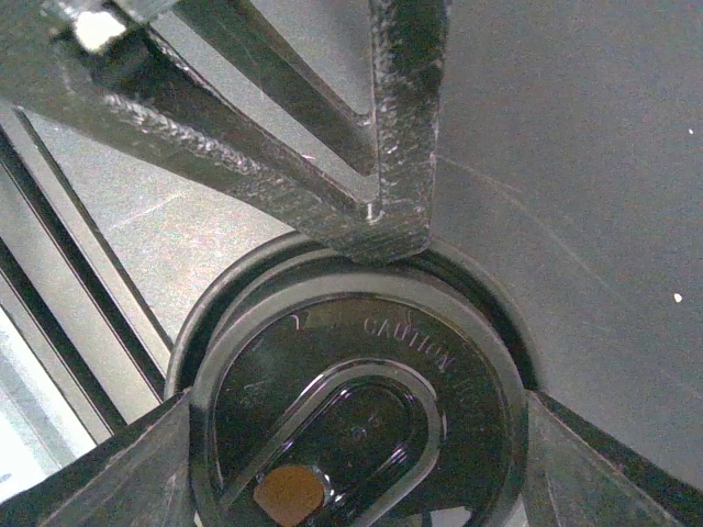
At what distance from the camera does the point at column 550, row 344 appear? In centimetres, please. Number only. 21.1
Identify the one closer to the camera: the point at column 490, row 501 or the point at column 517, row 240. point at column 490, row 501
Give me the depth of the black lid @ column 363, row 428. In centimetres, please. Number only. 8.9
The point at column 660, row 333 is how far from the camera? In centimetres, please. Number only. 21.1
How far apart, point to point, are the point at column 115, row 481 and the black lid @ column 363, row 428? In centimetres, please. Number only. 4.6
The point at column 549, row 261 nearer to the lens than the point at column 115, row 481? no
